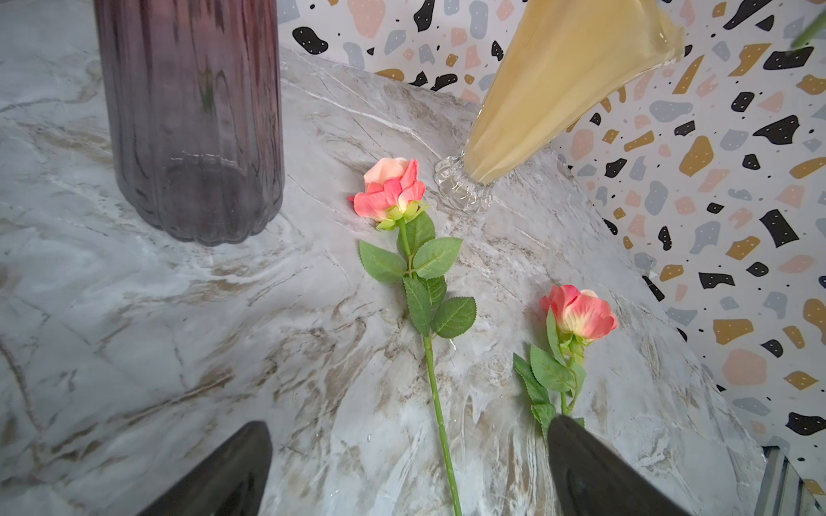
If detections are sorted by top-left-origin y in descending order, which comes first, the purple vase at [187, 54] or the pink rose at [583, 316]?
The pink rose
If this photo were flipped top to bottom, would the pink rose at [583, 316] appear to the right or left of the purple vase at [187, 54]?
Right
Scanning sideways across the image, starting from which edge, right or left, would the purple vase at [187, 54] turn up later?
Right
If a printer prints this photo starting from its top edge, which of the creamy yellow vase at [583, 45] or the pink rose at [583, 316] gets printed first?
The creamy yellow vase
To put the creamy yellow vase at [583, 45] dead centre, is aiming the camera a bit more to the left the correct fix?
No
